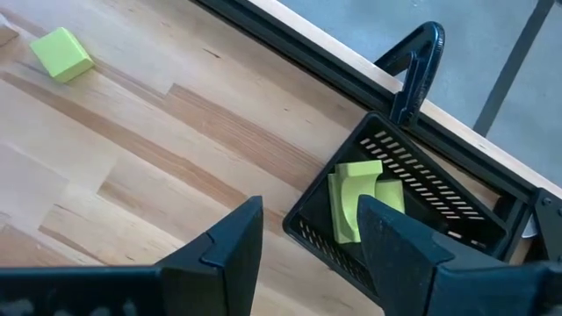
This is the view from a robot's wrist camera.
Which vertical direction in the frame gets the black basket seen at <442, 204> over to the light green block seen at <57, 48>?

up

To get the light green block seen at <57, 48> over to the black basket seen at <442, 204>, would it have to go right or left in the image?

right

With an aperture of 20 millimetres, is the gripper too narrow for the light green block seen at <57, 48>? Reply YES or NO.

YES

